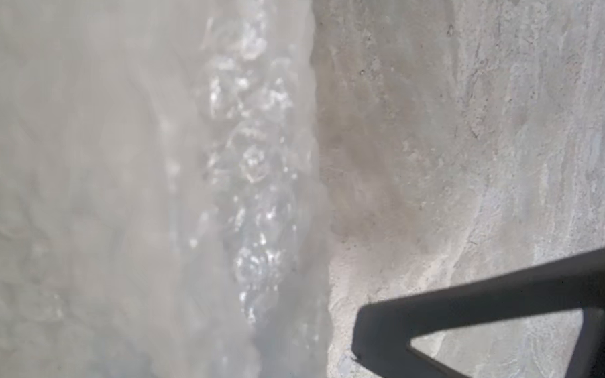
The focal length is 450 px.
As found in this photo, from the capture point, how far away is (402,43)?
0.645 ft

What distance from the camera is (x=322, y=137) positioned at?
171 mm

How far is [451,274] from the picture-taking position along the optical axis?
0.728 ft

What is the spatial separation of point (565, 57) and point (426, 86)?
0.115 m

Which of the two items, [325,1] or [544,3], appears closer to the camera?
[325,1]

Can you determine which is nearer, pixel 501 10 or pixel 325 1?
pixel 325 1

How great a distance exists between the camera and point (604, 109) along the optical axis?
30.9 centimetres

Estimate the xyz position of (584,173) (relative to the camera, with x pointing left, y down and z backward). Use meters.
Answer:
(-0.165, -0.005, -0.298)

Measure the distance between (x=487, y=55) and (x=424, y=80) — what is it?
0.149 feet

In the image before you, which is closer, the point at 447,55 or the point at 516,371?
the point at 447,55

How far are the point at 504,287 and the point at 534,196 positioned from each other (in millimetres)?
147

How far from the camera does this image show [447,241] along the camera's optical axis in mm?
219

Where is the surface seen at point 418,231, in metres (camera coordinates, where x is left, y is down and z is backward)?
(-0.049, 0.019, -0.205)

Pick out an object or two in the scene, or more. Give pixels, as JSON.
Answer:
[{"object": "bubble wrap", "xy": [97, 195]}]

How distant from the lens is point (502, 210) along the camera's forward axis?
24.5 cm

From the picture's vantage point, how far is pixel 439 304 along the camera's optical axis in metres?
0.138

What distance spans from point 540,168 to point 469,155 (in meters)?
0.064

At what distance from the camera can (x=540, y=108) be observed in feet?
0.862
